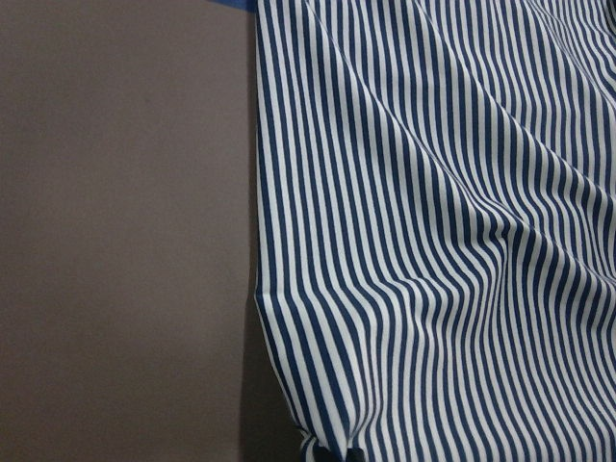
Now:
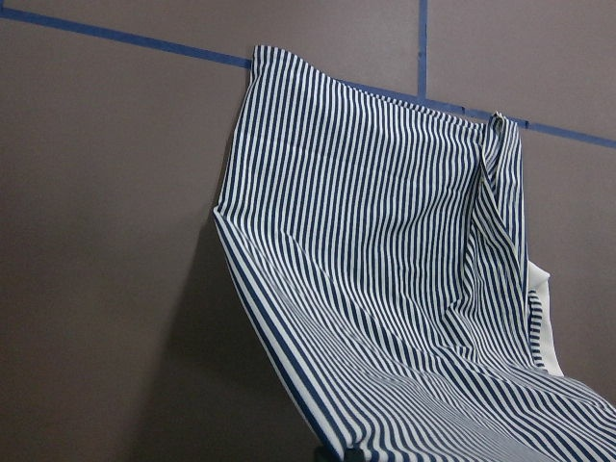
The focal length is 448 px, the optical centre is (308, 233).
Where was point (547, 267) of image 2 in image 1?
out of view
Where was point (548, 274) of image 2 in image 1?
out of view
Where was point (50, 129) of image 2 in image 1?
out of view
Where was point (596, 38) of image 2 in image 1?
out of view
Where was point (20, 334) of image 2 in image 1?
out of view
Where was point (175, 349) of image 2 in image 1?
out of view
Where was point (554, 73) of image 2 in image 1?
out of view
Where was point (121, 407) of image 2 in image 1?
out of view
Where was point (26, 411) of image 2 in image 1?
out of view
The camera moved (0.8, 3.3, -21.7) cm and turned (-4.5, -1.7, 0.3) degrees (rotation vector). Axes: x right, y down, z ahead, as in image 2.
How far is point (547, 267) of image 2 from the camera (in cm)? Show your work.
In image 1: out of view, so can't triangulate
Depth by eye ≈ 47.1 cm
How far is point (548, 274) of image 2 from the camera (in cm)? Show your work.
In image 1: out of view, so can't triangulate
Depth by eye ≈ 46.2 cm
